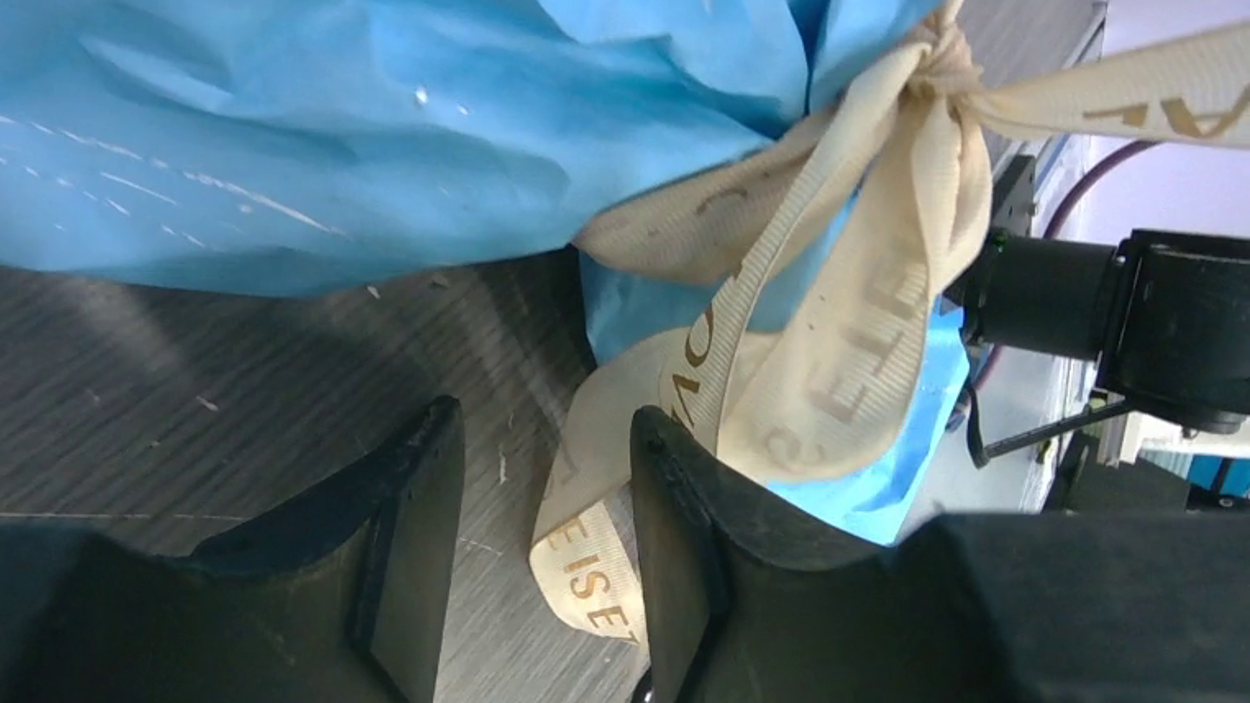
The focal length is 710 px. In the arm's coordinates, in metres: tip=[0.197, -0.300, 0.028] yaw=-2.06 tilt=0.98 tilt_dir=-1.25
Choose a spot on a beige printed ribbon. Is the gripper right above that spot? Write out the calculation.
Beige printed ribbon: pixel (843, 358)
Going straight down, the gripper lands at: (492, 397)
Offset right in the image ≈ 0.017 m
Offset up in the image ≈ 0.019 m
Image right, in the arm's axes = (cos(yaw), sin(yaw)) = (cos(-2.06), sin(-2.06)) = (-0.470, -0.883)
Image up, in the arm's axes = (-sin(yaw), cos(yaw)) = (0.883, -0.470)
Move = offset right * image right + offset up * image up = 0.017 * (-0.470, -0.883) + 0.019 * (0.883, -0.470) = (0.009, -0.024) m
New position = tip + move = (0.197, -0.300) + (0.009, -0.024) = (0.206, -0.324) m
Distance to move = sqrt(0.009^2 + (-0.024)^2) = 0.026 m
Lined up (within 0.02 m)? 0.026 >= 0.02, so no
